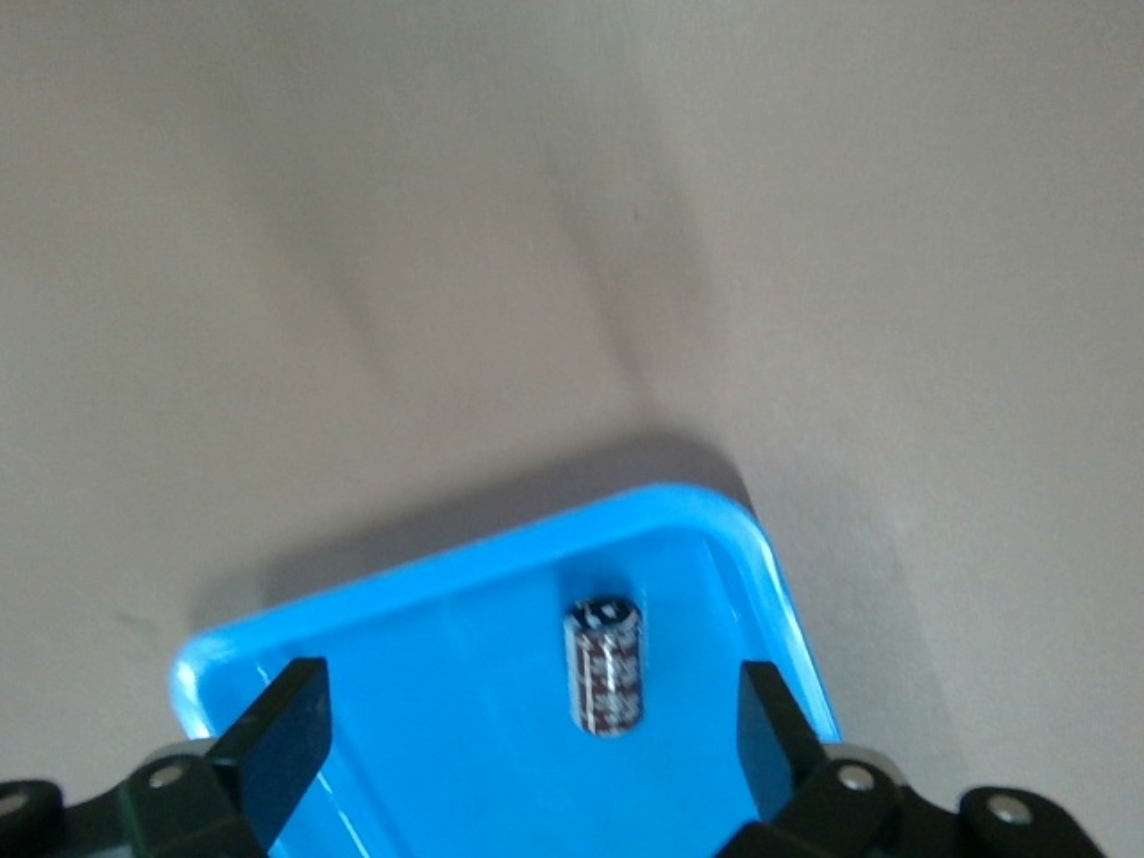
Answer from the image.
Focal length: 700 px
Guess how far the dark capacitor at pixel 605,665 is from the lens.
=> The dark capacitor at pixel 605,665 sits about 26.2 cm away.
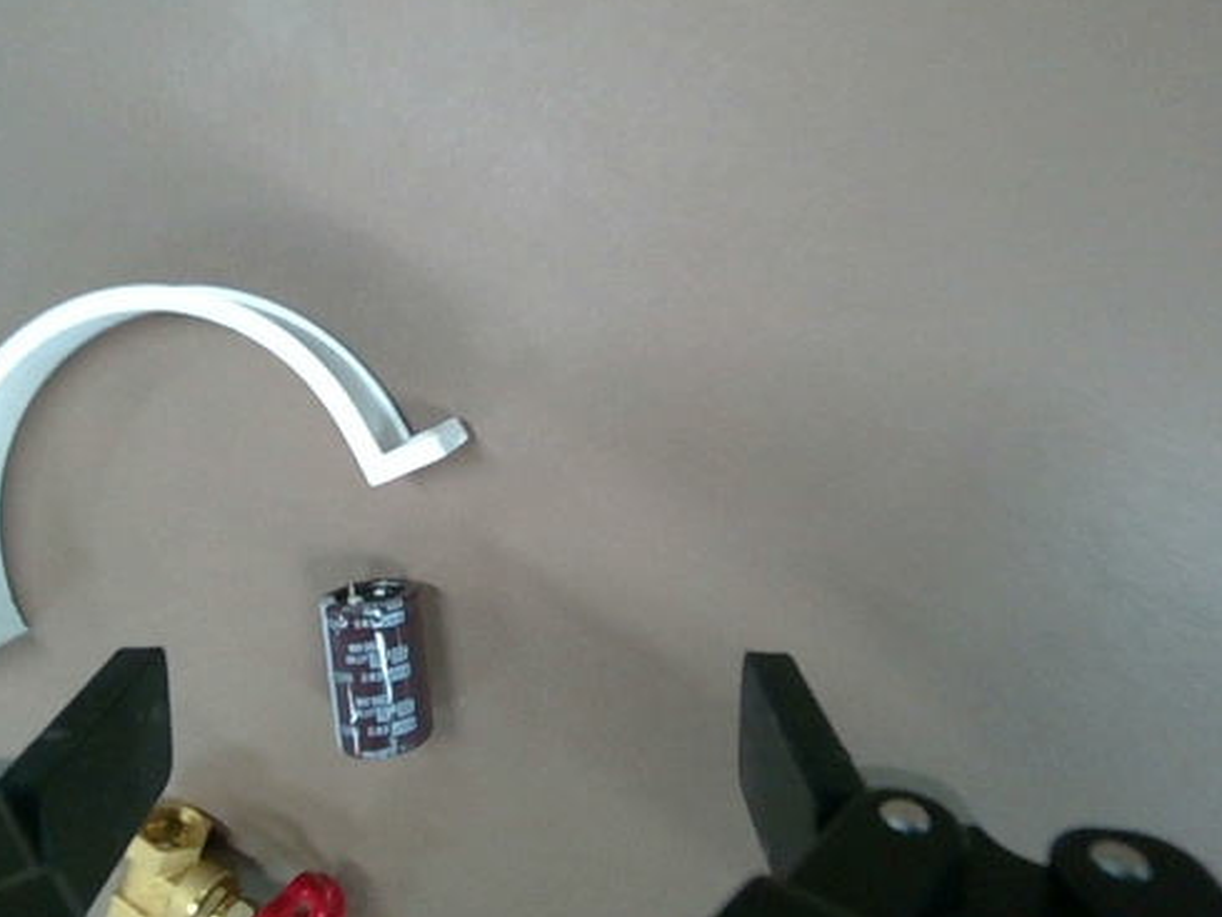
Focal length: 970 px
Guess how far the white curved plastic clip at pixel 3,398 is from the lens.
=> The white curved plastic clip at pixel 3,398 sits about 31.4 cm away.
